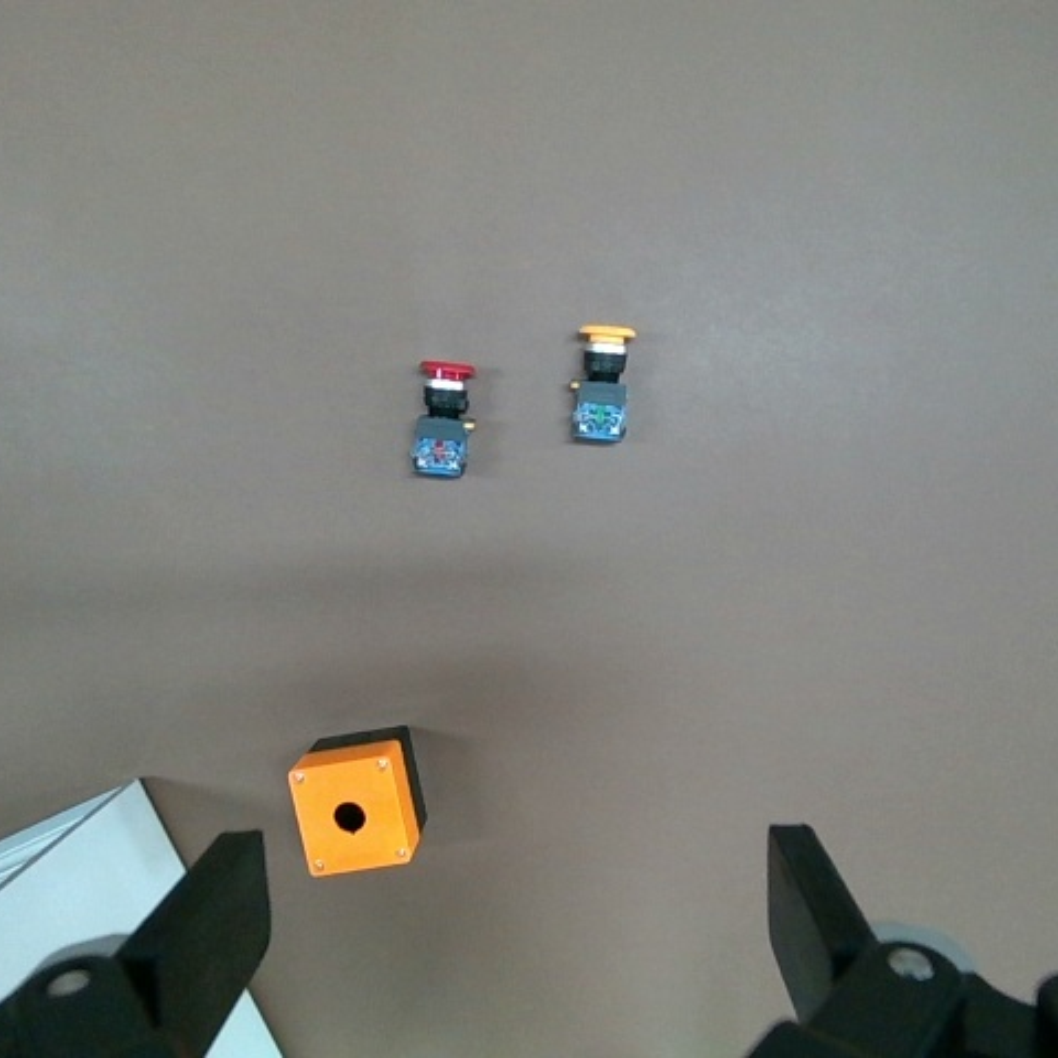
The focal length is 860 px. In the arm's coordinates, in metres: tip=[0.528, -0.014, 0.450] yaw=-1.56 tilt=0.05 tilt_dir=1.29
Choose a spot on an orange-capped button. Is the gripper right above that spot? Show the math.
Orange-capped button: at (607, 386)
Where the gripper would land: (583, 550)
Error right in the picture ≈ 0.018 m
Error up in the picture ≈ 0.115 m
Picture right, in the arm's axes = (cos(yaw), sin(yaw)) = (cos(-1.56), sin(-1.56)) = (0.011, -1.000)
Picture up, in the arm's axes = (-sin(yaw), cos(yaw)) = (1.000, 0.011)
Move = error right * picture right + error up * picture up = 0.018 * (0.011, -1.000) + 0.115 * (1.000, 0.011) = (0.115, -0.017) m
Target = tip + move = (0.528, -0.014) + (0.115, -0.017) = (0.643, -0.031) m
Length of the move = sqrt(0.115^2 + (-0.017)^2) = 0.116 m
Lined up (within 0.02 m)? 0.116 >= 0.02, so no
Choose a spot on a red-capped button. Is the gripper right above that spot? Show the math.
Red-capped button: at (446, 422)
Where the gripper would land: (583, 550)
Error right in the picture ≈ -0.091 m
Error up in the picture ≈ 0.093 m
Picture right, in the arm's axes = (cos(yaw), sin(yaw)) = (cos(-1.56), sin(-1.56)) = (0.011, -1.000)
Picture up, in the arm's axes = (-sin(yaw), cos(yaw)) = (1.000, 0.011)
Move = error right * picture right + error up * picture up = -0.091 * (0.011, -1.000) + 0.093 * (1.000, 0.011) = (0.092, 0.092) m
Target = tip + move = (0.528, -0.014) + (0.092, 0.092) = (0.620, 0.078) m
Length of the move = sqrt(0.092^2 + 0.092^2) = 0.130 m
Lined up (within 0.02 m)? 0.130 >= 0.02, so no
